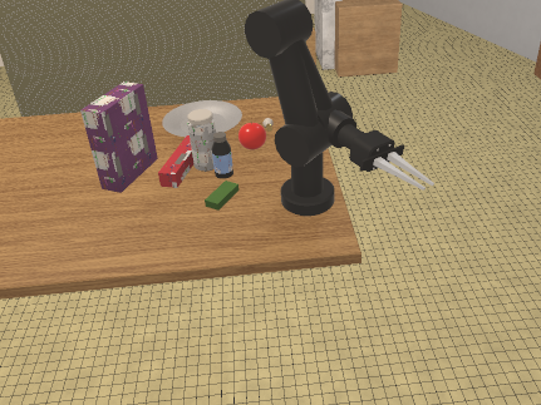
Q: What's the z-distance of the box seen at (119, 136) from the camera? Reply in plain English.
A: In camera coordinates, the box seen at (119, 136) has a depth of 1.24 metres.
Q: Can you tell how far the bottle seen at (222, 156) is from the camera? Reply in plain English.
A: From the look of it, the bottle seen at (222, 156) is 1.28 metres from the camera.
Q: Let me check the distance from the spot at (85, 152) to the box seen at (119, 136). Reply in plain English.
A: A string stretched from the spot at (85, 152) to the box seen at (119, 136) would measure 0.26 metres.
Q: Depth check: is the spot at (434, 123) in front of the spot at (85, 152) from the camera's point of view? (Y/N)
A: N
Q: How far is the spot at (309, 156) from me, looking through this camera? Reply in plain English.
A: The distance from the camera to the spot at (309, 156) comes out to 1.08 metres.
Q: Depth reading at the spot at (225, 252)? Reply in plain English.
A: The distance between the lens and the spot at (225, 252) is 1.10 metres.
